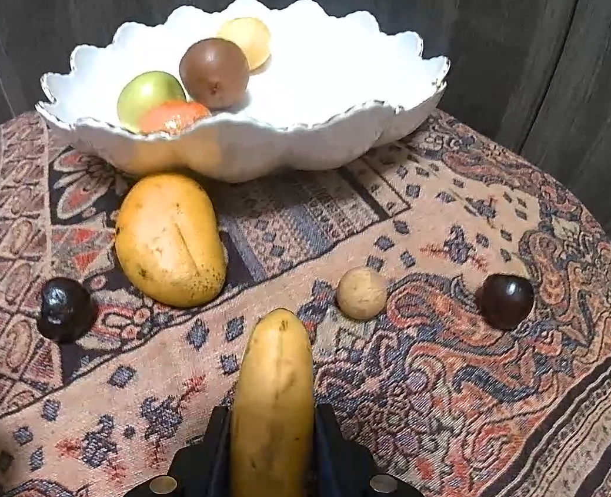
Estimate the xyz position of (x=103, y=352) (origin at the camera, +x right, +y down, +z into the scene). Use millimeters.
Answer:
(-88, 43, 137)

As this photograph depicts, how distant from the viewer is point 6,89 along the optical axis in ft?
1.011

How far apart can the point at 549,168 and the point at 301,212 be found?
0.907 feet

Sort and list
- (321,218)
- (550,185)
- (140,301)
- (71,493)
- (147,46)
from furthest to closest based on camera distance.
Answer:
(147,46) > (550,185) > (321,218) > (140,301) > (71,493)

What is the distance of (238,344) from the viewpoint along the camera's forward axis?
5.72 inches

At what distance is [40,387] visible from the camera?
0.121m

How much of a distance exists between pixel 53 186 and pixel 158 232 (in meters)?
0.137

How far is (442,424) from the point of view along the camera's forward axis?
127mm

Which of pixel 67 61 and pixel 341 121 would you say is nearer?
pixel 341 121

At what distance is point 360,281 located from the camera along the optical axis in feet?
0.486

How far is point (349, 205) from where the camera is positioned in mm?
205

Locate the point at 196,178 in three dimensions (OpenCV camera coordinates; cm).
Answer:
(-5.5, -3.8, 18.2)

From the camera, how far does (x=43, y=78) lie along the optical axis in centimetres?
18.5

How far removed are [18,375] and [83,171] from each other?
6.03 inches

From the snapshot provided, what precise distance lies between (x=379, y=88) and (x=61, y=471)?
31.6 cm

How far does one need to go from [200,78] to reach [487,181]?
212mm

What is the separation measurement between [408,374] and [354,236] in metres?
0.078

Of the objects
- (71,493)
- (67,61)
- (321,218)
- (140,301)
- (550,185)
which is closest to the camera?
(71,493)

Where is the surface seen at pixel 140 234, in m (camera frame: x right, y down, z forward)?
(-0.070, -0.008, 0.144)

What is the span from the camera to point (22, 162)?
0.232 metres

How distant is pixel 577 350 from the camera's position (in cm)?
15.3

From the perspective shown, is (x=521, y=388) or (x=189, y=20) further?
(x=189, y=20)

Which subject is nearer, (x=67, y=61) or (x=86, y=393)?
(x=86, y=393)
